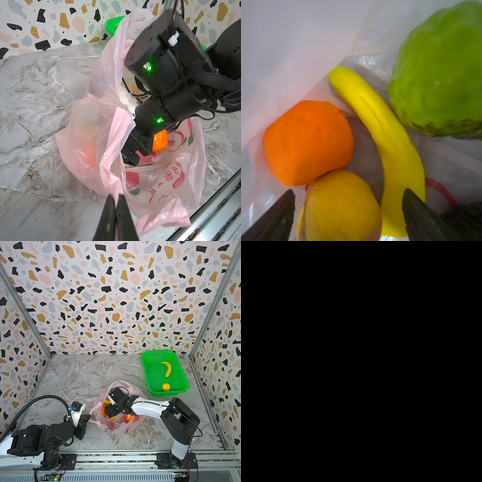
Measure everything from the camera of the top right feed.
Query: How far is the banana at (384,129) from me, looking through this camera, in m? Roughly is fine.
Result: 0.11 m
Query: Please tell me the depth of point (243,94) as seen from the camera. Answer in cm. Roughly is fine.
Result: 18 cm
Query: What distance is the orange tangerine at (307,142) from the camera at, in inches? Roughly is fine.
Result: 4 in
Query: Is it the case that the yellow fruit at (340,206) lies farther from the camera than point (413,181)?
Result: no
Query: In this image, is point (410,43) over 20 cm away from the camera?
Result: no
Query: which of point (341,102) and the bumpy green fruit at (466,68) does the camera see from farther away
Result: point (341,102)
